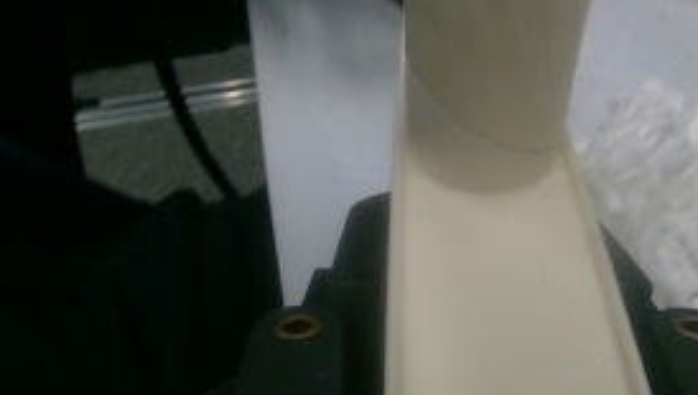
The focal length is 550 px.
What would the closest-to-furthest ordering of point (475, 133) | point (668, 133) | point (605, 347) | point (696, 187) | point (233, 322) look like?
point (605, 347) < point (475, 133) < point (696, 187) < point (668, 133) < point (233, 322)

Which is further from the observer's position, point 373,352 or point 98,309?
point 98,309

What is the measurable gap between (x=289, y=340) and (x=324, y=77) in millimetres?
223

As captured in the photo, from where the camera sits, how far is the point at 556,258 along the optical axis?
8.0cm

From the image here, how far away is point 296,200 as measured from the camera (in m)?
0.23

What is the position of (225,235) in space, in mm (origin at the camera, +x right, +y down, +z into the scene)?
(-65, 21, 304)

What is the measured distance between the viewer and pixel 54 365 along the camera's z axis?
0.24 meters

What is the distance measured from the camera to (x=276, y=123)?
0.865 feet

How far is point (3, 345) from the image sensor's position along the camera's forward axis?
0.755 ft

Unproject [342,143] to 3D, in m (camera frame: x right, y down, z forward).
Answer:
(-0.002, -0.024, 0.250)

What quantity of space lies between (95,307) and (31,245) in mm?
54

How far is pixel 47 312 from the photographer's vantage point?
0.26m

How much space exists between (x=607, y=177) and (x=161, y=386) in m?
0.20

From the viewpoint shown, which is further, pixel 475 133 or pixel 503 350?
pixel 475 133

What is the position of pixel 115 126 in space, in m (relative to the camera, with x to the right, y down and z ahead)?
(-0.498, -0.153, 1.279)

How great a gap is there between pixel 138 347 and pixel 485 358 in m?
0.22

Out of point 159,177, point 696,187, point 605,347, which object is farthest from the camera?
point 159,177

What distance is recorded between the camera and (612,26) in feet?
0.94

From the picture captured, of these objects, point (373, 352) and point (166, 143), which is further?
point (166, 143)

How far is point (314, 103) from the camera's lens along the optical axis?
270 millimetres

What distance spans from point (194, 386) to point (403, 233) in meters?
0.18

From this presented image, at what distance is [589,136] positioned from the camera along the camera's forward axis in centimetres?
23.6

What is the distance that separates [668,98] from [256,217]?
219mm
